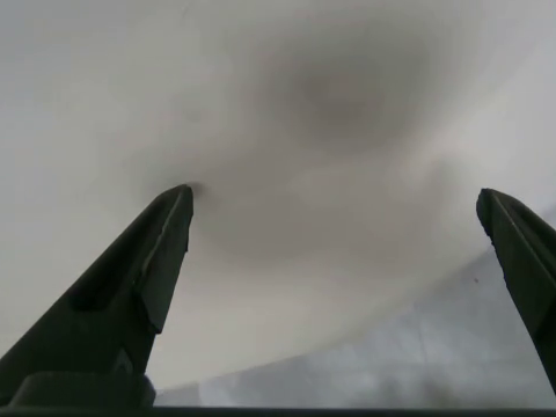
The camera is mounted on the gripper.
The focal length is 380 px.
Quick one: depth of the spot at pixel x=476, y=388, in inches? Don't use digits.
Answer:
twenty-three inches
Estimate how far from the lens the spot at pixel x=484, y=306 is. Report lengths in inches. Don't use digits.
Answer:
twenty-four inches
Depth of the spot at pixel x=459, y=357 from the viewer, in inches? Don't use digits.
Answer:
twenty-four inches
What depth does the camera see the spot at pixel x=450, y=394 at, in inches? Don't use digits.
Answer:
twenty-four inches
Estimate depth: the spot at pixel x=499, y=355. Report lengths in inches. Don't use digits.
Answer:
twenty-three inches
